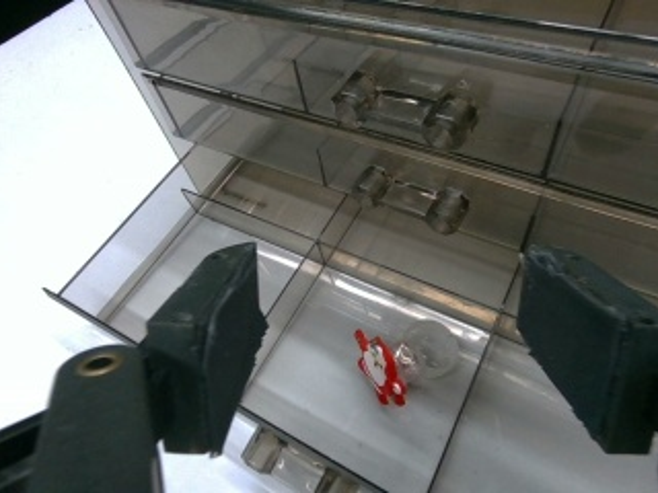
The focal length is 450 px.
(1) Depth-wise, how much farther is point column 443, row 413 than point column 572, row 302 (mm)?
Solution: 75
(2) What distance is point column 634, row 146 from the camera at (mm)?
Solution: 87
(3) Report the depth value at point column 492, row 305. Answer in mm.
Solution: 162
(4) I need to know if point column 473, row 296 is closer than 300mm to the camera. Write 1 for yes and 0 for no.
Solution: 1
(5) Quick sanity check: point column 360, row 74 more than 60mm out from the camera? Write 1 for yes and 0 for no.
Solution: 1
